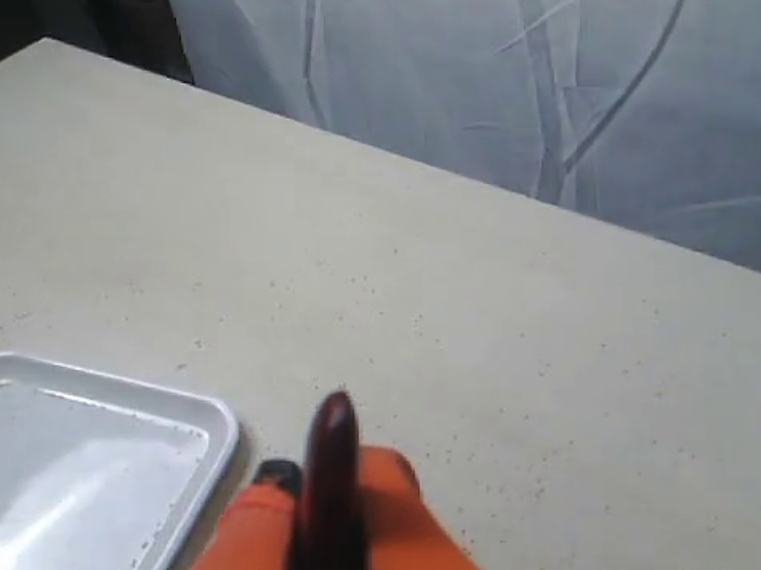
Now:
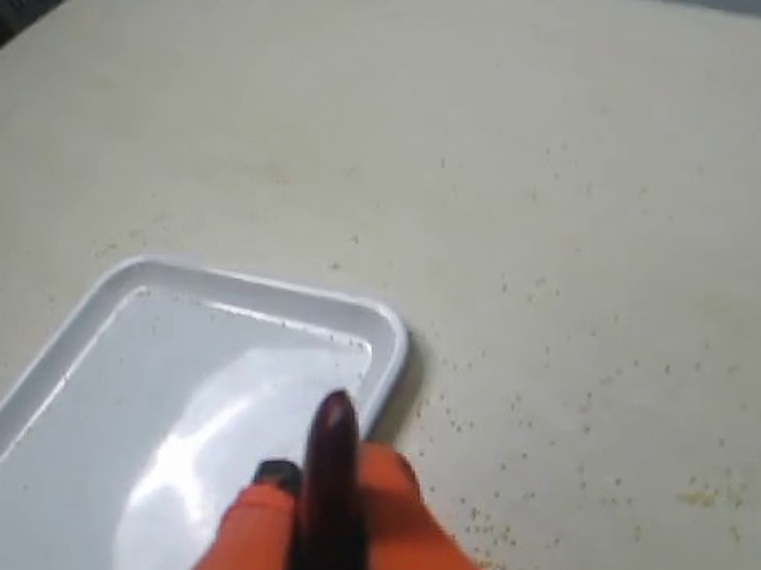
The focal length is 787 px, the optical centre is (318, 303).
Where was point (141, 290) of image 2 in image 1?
[3, 382]
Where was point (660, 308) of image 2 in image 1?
[428, 408]
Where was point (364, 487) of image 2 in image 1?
on the gripper
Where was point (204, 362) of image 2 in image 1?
[60, 448]
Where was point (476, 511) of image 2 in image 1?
hidden
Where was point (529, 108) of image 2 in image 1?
[340, 244]
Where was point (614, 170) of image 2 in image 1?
[400, 300]
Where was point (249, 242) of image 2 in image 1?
[103, 342]
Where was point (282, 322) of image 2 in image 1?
[132, 414]
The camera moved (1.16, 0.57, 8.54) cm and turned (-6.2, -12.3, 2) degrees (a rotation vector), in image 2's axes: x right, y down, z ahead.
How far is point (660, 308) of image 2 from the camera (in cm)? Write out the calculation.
Match in image 1: (428, 408)
Lens distortion: small
Without the rotation = (428, 408) rotated by (6.2, 12.3, -2) degrees = (609, 318)
Parallax in x = 609 − 660 = -51 px
Pixels from centre = 609 − 318 = 291 px
Depth = (focal length × move right − pixels from centre × move ahead) / parallax = (787 × 1.16 − 291 × 8.54) / (-51) = (912.92 − 2485.14) / (-51) = -1572.22 / (-51) = 30.8 cm
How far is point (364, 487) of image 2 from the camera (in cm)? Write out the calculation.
Match in image 1: it moves with the camera, so can't triangulate
Estimated depth ≈ 10.2 cm
